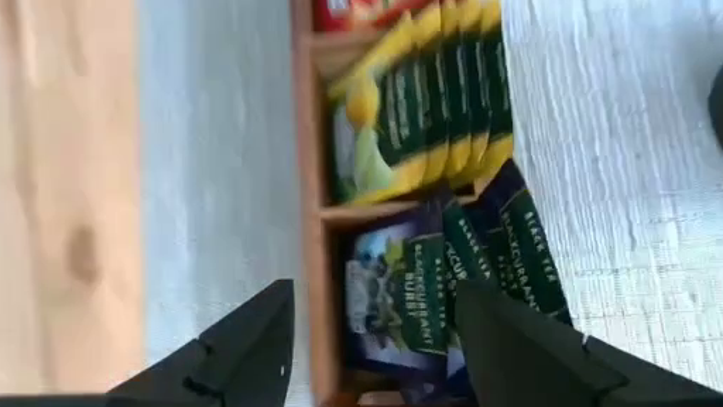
### So is the tea near (x=417, y=105) left of the fingers, or right of them?
right

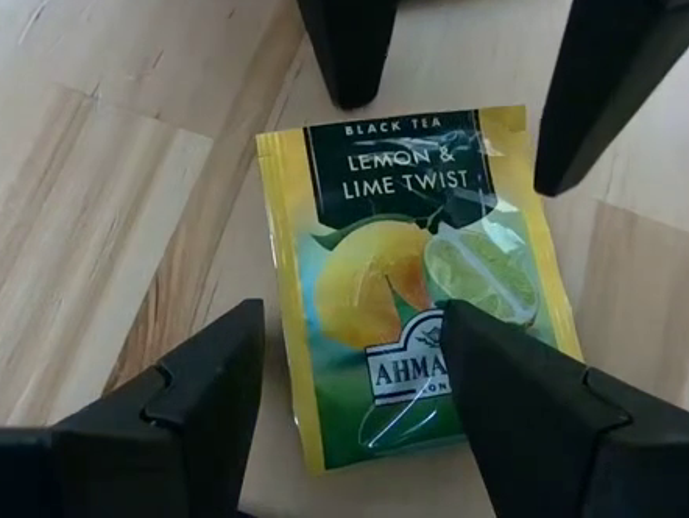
### So is the yellow-green tea sachet near (x=429, y=283) left of the fingers, or right of them?
right

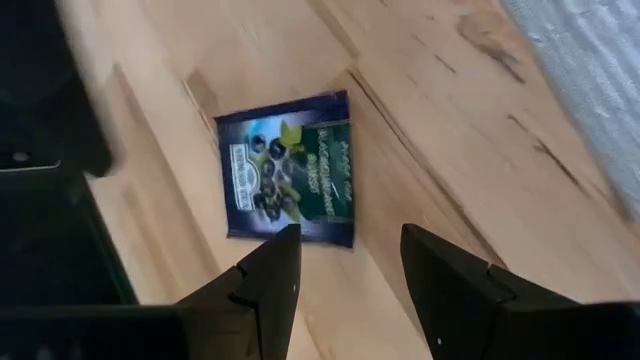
### So is the sachet near (x=290, y=179) left of the fingers, or right of them?
left

